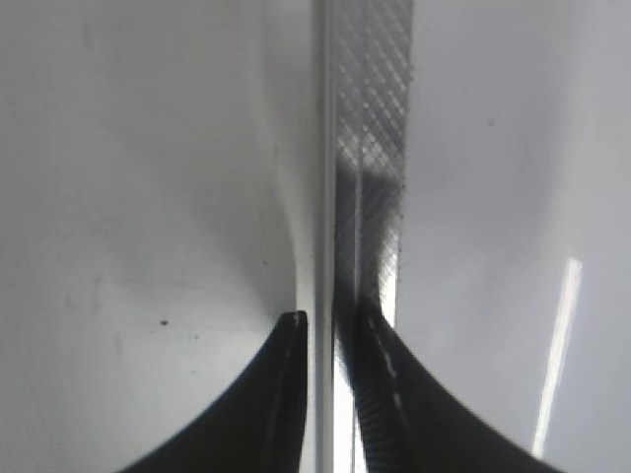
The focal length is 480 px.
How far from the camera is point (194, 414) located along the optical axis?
0.422 ft

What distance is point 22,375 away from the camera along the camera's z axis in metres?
0.121

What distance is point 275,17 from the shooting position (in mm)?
94

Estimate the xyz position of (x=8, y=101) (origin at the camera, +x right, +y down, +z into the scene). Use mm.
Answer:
(-63, -24, 100)

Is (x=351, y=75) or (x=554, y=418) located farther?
(x=554, y=418)

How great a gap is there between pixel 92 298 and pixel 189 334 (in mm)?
24

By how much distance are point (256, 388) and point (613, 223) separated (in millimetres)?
97

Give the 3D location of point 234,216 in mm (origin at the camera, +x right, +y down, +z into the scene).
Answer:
(-19, -1, 112)

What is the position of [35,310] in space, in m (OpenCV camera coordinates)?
(-0.066, 0.021, 0.115)

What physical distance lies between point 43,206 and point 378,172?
0.073m

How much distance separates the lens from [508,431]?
0.141 metres

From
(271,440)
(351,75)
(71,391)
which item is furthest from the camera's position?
(71,391)

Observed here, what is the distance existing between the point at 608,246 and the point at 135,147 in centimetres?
11.7

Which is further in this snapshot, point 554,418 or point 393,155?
point 554,418

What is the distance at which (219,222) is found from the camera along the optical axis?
0.113 m

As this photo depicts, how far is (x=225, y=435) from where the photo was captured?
0.228ft

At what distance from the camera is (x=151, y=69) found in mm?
100

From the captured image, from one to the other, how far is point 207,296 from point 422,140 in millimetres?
62

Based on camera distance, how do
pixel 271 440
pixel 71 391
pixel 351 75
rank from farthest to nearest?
pixel 71 391
pixel 351 75
pixel 271 440

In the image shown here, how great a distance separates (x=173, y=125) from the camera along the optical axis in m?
0.105

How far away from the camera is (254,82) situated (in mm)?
99

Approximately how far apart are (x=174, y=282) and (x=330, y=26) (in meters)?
0.067

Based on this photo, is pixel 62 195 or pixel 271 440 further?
pixel 62 195
